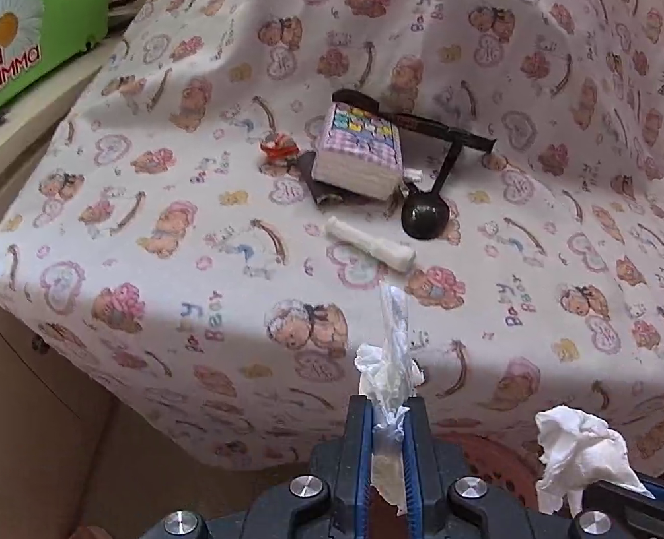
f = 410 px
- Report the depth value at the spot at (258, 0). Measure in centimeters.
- ~26.8 centimeters
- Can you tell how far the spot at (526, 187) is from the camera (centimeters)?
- ~27.2 centimeters
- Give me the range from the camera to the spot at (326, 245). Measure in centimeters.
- ~22.5 centimeters
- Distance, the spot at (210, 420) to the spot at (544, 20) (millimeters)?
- ~442 millimeters
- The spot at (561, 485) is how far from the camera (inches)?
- ~4.9 inches
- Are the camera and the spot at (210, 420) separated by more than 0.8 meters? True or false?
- False
